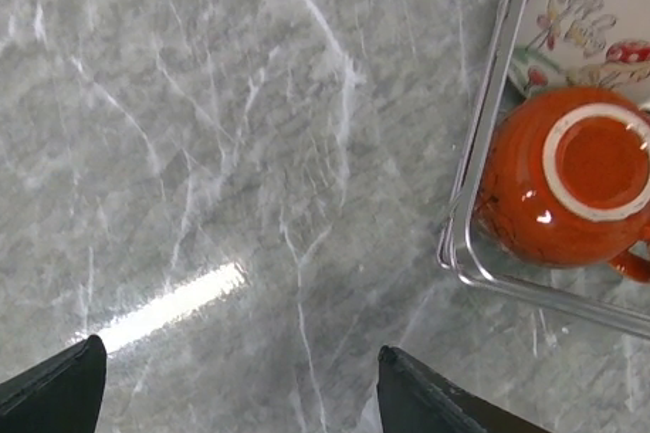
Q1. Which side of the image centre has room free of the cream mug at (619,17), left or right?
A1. left

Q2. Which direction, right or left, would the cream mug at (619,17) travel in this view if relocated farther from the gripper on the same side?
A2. right

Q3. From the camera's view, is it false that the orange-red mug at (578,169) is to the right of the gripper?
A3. no

